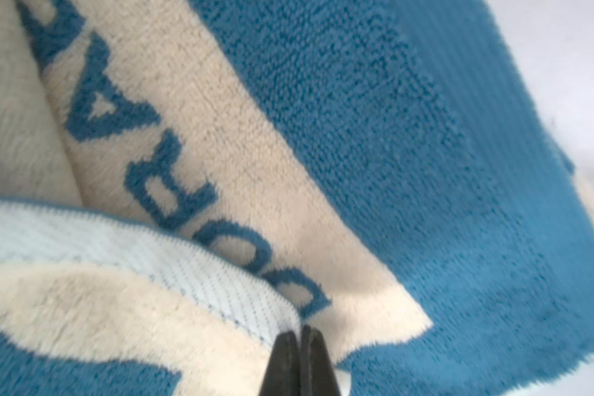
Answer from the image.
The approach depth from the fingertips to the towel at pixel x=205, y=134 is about 2.1 cm.
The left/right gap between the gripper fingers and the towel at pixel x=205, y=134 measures 2.8 cm left.
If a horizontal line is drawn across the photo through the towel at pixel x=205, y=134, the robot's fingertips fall below it.
